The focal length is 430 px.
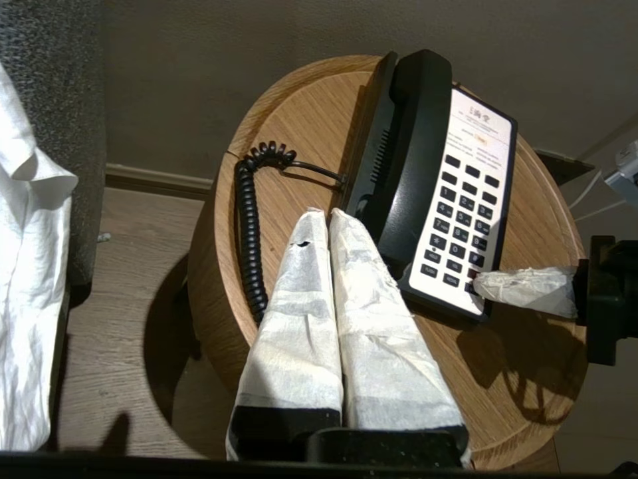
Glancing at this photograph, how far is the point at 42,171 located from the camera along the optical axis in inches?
9.62

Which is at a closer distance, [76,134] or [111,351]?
[76,134]

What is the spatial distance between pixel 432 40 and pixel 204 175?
0.53 metres

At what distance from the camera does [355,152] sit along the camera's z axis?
1.229 feet

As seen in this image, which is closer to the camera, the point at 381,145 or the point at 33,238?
the point at 33,238

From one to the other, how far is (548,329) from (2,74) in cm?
49.2

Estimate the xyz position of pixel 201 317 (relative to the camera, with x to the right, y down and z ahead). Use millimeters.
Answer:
(-107, 70, 383)

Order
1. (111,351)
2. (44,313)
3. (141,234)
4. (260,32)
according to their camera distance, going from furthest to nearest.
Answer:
1. (141,234)
2. (111,351)
3. (260,32)
4. (44,313)

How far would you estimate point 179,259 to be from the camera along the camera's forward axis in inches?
36.51

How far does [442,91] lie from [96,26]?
13.48 inches

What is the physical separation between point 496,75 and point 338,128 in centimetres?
35.3

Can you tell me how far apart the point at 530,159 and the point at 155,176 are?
0.71 metres

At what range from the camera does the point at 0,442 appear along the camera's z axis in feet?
0.84

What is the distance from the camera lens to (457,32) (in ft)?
1.86

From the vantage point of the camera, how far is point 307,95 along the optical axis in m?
0.42

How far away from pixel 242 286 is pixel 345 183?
12.2cm

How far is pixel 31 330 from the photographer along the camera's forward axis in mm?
301

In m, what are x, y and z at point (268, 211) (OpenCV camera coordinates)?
(-0.042, -0.023, 0.357)

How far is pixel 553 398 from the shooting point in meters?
0.41

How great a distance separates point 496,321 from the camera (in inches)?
16.60

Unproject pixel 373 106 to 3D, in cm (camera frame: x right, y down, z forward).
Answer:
(4.7, -11.5, 37.7)

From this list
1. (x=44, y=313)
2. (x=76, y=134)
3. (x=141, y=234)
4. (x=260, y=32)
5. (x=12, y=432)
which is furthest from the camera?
(x=141, y=234)

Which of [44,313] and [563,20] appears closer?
[44,313]
